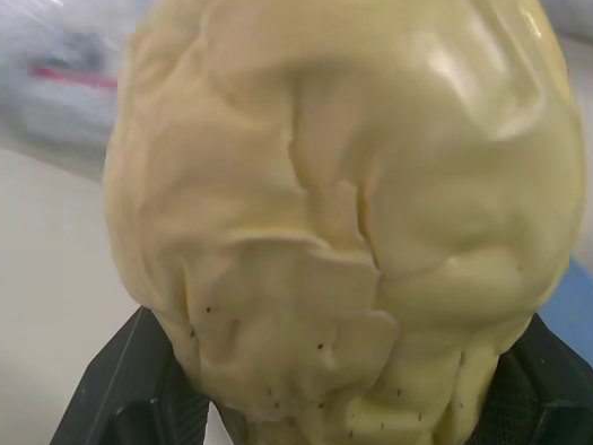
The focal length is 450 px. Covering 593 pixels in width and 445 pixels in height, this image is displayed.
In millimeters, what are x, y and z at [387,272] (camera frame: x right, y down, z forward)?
(11, 6, 56)

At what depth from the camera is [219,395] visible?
0.209 ft

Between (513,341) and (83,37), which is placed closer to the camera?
(513,341)

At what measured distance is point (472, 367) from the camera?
0.205 feet

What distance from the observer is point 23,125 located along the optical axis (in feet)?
1.156

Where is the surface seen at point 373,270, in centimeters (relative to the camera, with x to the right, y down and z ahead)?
(1.0, 0.6, 5.6)

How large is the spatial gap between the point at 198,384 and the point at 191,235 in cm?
2.4

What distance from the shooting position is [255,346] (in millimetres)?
58

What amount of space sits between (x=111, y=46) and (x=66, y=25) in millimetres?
42

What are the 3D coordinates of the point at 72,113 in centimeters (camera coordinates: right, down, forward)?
(-16.8, -8.2, 32.8)

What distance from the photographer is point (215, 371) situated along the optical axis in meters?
0.062

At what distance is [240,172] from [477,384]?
0.148ft

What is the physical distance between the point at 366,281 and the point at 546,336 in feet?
0.115

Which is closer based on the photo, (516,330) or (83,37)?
(516,330)

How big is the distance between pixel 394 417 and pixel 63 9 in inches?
18.15

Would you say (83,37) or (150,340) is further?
(83,37)

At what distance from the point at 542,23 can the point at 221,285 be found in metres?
0.059

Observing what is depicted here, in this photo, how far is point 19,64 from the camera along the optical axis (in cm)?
35.5

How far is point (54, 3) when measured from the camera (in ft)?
1.305

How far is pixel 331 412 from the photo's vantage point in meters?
0.061

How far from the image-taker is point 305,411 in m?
0.062
